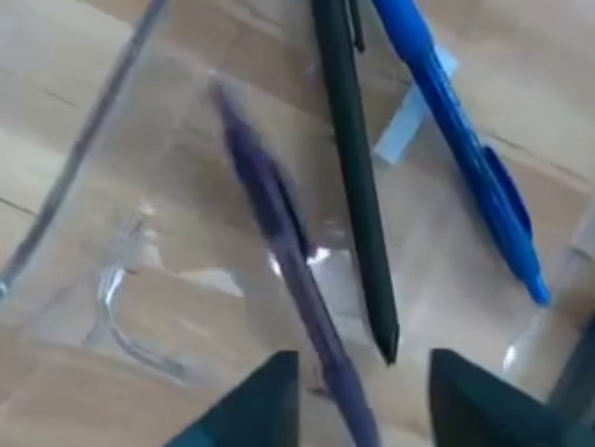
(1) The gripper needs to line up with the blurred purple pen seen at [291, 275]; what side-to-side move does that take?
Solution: 0.02 m left
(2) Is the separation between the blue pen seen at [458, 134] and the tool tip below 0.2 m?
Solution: yes
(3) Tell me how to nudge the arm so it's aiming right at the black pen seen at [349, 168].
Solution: 0.00 m left, then 0.02 m up
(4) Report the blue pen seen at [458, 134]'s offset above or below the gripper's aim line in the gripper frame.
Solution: 0.03 m up
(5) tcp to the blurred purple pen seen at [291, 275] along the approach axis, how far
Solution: 0.09 m
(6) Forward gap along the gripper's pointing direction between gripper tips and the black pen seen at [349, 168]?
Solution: 0.09 m
